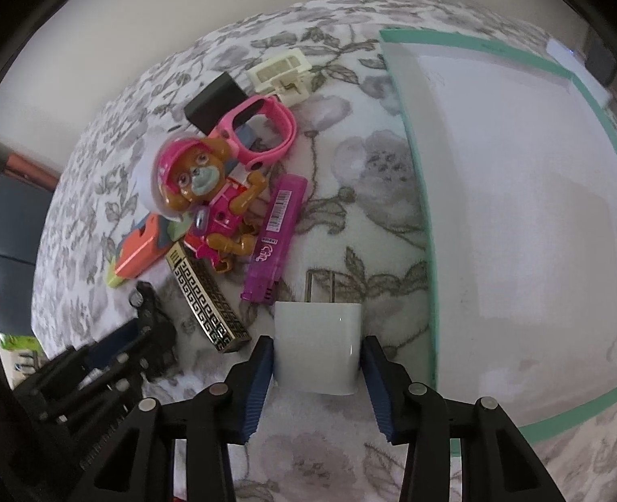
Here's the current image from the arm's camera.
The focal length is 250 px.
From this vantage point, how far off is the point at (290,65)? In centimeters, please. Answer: Around 16.8 cm.
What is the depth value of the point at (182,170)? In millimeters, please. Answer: Roughly 116 mm from the viewpoint.
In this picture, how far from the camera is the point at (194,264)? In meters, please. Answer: Its depth is about 0.148 m.
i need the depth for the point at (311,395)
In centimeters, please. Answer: About 12.1 cm.
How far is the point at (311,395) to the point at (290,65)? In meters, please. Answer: My estimate is 0.244 m.
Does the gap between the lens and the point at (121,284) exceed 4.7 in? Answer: Yes.
